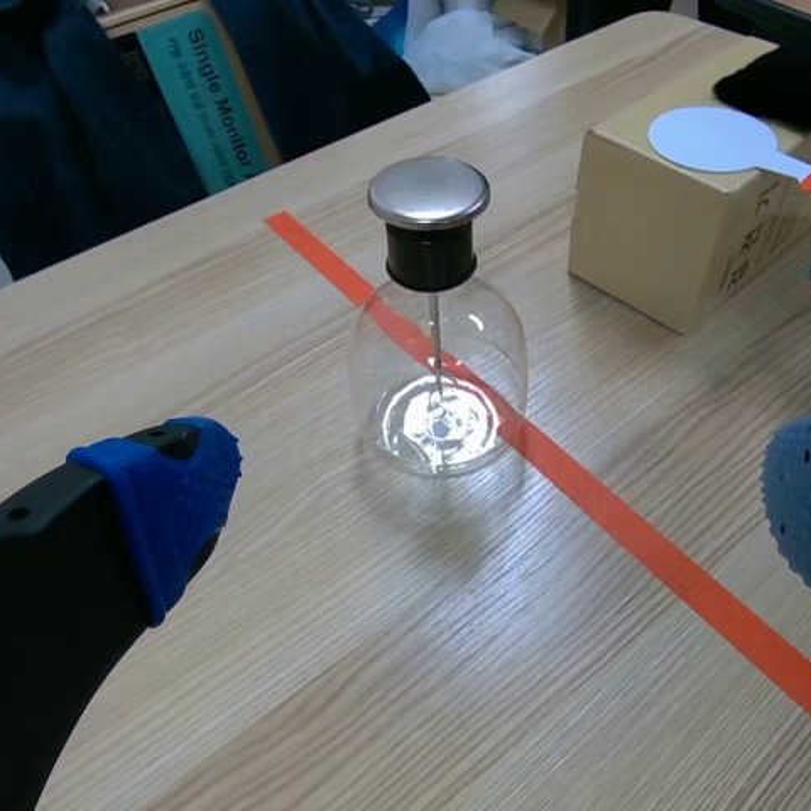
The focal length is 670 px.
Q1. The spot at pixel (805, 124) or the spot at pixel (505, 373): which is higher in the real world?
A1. The spot at pixel (805, 124).

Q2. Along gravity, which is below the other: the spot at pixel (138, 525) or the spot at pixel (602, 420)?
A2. The spot at pixel (602, 420).

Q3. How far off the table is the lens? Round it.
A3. 0.30 metres.

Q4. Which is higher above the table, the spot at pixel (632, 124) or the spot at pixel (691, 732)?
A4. The spot at pixel (632, 124).

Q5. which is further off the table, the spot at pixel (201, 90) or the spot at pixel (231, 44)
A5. The spot at pixel (231, 44).

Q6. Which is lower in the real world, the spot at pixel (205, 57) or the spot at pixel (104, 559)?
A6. The spot at pixel (205, 57).

